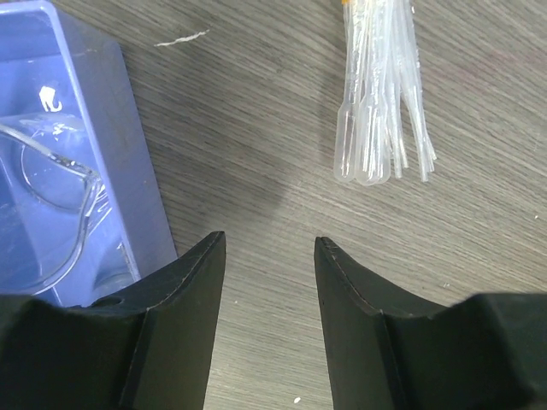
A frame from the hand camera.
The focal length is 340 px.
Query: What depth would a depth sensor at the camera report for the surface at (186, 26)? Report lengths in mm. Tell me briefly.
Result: 152 mm.
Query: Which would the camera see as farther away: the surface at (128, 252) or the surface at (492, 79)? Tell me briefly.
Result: The surface at (492, 79) is deeper.
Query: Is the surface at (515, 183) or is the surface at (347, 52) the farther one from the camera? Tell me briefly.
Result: The surface at (515, 183) lies farther out.
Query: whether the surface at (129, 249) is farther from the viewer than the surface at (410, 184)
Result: No
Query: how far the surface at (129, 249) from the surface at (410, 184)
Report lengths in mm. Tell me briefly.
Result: About 155 mm apart.
